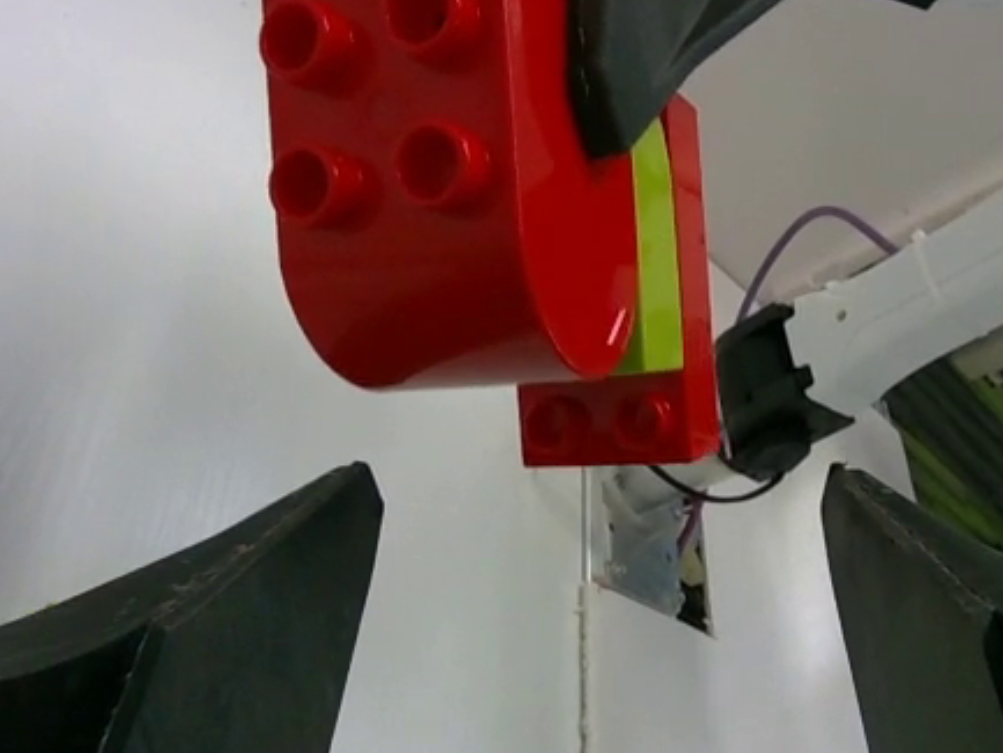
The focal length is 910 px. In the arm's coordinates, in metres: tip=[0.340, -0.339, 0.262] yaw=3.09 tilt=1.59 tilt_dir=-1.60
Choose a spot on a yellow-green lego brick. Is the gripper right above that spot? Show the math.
Yellow-green lego brick: pixel (656, 348)
Spot straight below the gripper: (595, 486)
Offset right in the picture ~ -0.011 m, after correcting for the viewing angle (in raw pixels, the point is right of the landing spot)
Offset up in the picture ~ 0.009 m
Picture right, in the arm's axes = (cos(yaw), sin(yaw)) = (cos(3.09), sin(3.09)) = (-0.999, 0.052)
Picture up, in the arm's axes = (-sin(yaw), cos(yaw)) = (-0.052, -0.999)
Move = offset right * picture right + offset up * picture up = -0.011 * (-0.999, 0.052) + 0.009 * (-0.052, -0.999) = (0.011, -0.010) m
New position = tip + move = (0.340, -0.339) + (0.011, -0.010) = (0.351, -0.349) m
Length of the move = sqrt(0.011**2 + (-0.010)**2) = 0.015 m
Lined up (within 0.02 m)? 0.015 < 0.02, so yes
